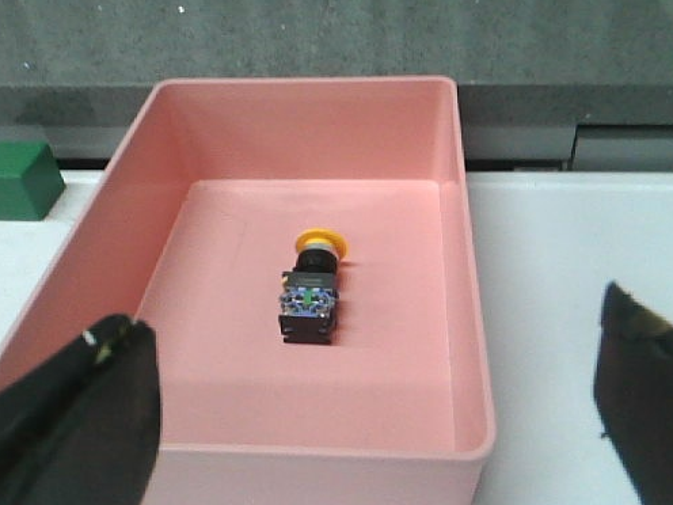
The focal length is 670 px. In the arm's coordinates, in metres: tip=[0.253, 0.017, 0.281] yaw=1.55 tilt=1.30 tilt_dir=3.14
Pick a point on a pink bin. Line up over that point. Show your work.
Pink bin: at (372, 424)
Going straight down, the gripper lands: below the image
Offset right in the image ≈ -0.015 m
Offset up in the image ≈ 0.160 m
Image right, in the arm's axes = (cos(yaw), sin(yaw)) = (cos(1.55), sin(1.55)) = (0.021, 1.000)
Image up, in the arm's axes = (-sin(yaw), cos(yaw)) = (-1.000, 0.021)
Move = offset right * image right + offset up * image up = -0.015 * (0.021, 1.000) + 0.160 * (-1.000, 0.021) = (-0.160, -0.012) m
New position = tip + move = (0.253, 0.017) + (-0.160, -0.012) = (0.093, 0.005) m
Distance to move = sqrt((-0.160)^2 + (-0.012)^2) = 0.160 m
Already lined up (within 0.02 m)? 0.160 >= 0.02, so no
